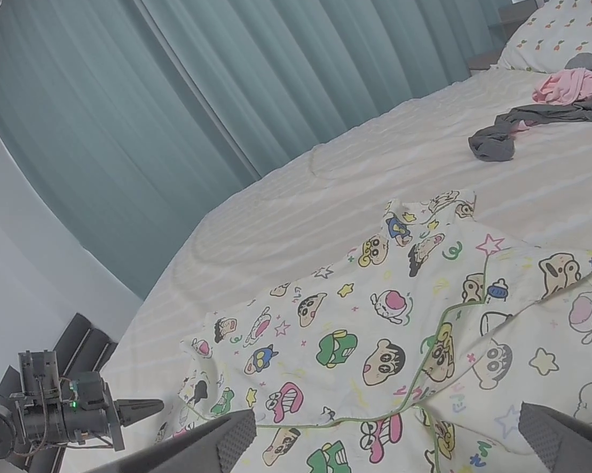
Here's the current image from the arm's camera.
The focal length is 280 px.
The surface at x=468, y=39 — depth? Report lengths in centimetres. Format: JSON

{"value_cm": 114}

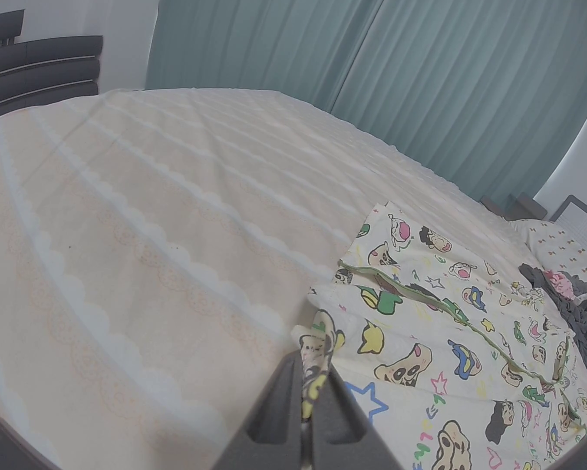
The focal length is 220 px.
The surface at x=251, y=72 — depth? Report lengths in centimetres. Format: JSON

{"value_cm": 137}

